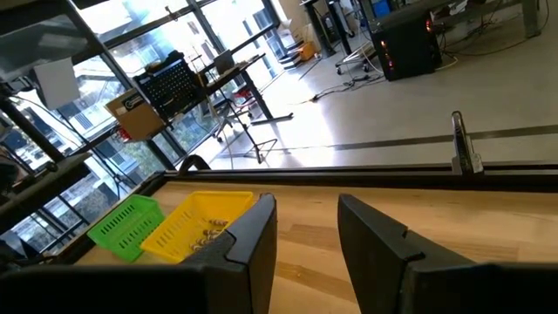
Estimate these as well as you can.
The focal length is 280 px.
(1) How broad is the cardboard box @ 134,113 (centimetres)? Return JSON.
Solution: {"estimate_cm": 37.8}
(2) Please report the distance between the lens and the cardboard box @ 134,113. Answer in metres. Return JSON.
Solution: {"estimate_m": 2.230}
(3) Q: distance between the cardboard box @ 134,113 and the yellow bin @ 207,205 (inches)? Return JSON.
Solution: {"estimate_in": 83.5}
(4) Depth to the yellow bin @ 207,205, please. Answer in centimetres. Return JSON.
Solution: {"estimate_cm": 45.0}
